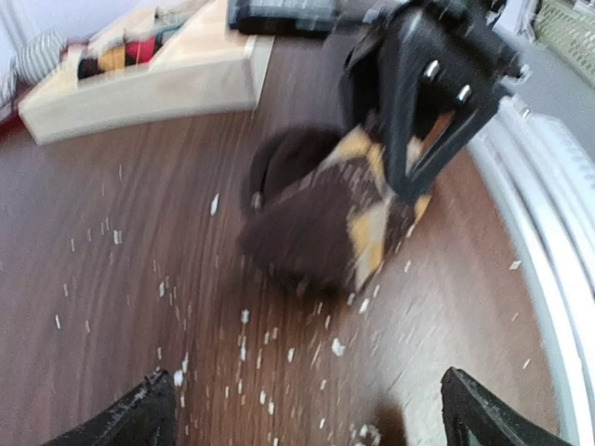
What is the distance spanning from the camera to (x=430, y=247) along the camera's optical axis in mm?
164

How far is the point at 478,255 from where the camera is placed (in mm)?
159

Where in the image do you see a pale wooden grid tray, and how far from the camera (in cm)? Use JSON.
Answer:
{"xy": [186, 84], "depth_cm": 22.9}

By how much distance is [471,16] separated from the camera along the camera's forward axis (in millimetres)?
106

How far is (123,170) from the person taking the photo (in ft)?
0.710

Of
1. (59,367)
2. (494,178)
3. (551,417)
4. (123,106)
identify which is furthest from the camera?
(123,106)

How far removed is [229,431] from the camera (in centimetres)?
11.4

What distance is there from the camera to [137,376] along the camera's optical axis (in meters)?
0.127

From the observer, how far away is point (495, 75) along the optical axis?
12.6 centimetres

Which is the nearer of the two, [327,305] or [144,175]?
[327,305]

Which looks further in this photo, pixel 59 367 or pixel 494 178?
pixel 494 178

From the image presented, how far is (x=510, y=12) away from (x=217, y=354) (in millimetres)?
699

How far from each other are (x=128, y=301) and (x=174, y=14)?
1.455 feet

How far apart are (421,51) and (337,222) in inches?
3.32

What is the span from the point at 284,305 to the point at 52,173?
10.23 inches

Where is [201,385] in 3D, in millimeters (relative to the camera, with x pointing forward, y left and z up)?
(126, 48, -70)

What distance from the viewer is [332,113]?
24.1 centimetres

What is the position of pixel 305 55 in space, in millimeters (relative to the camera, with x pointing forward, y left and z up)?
(318, 1, 201)

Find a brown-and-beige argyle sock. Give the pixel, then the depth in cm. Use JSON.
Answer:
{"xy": [316, 223], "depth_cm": 12.0}
